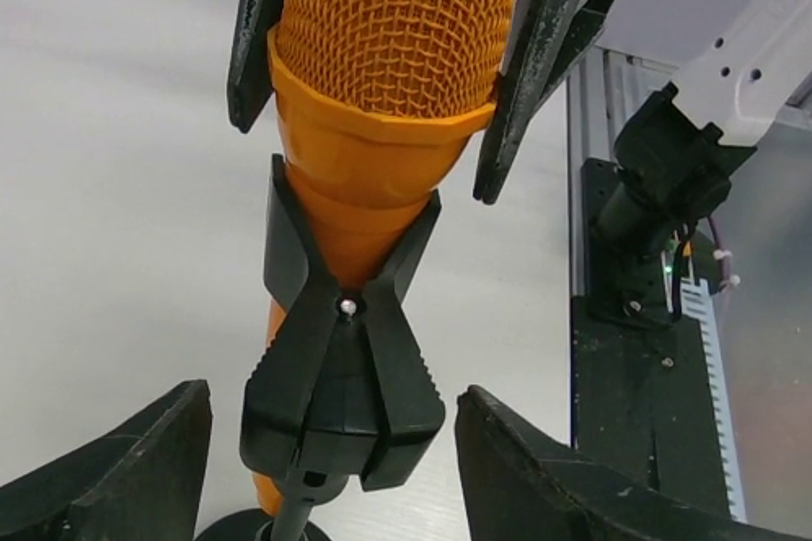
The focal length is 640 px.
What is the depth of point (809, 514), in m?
0.467
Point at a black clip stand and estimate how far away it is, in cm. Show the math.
Position in the image: (343, 401)
Opposite edges: (242, 426), (417, 462)
Apparent size = √((417 - 242)² + (462 - 426)²) = 179 px
Actual size ≈ 3.5 cm
Depth = focal length · actual size / apparent size = 640 · 3.5 / 179 = 12.5 cm
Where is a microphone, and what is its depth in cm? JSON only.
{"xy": [387, 41], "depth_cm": 10.9}
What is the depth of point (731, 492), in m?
0.465
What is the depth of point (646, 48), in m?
0.758
